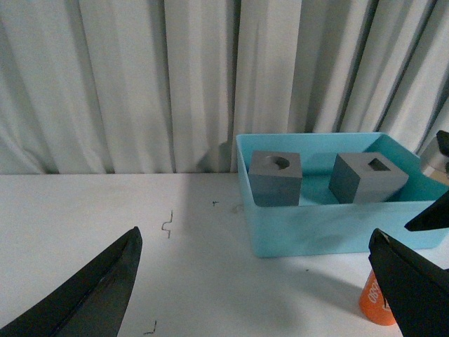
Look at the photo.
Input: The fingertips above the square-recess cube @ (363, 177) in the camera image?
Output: no
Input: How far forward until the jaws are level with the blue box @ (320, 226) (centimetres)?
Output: 22
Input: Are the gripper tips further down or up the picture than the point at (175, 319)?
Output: up
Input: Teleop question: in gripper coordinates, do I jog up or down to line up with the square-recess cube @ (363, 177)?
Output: down
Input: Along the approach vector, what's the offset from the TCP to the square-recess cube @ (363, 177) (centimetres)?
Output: 32
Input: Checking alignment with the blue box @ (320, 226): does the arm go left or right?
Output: right
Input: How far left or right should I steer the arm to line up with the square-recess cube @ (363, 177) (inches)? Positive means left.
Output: -9
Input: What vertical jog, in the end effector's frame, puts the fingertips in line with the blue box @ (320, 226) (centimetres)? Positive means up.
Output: -19
